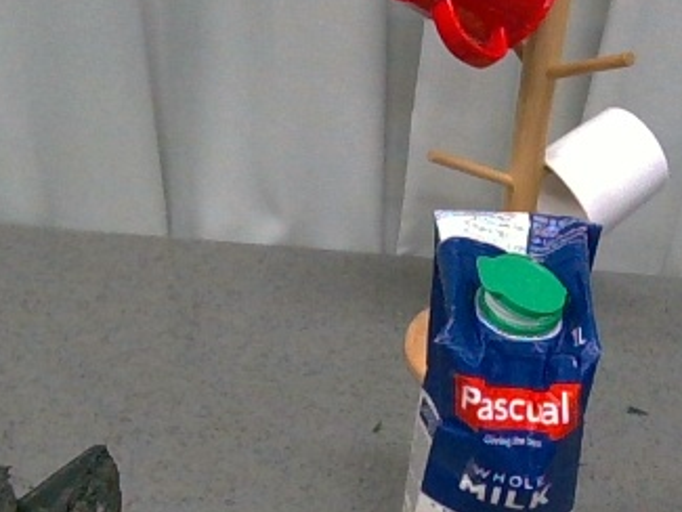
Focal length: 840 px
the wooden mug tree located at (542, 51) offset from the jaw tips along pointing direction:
16 in
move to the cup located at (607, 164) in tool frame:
5 in to the right, 4 in down and 16 in forward
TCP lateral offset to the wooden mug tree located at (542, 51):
3 in to the right
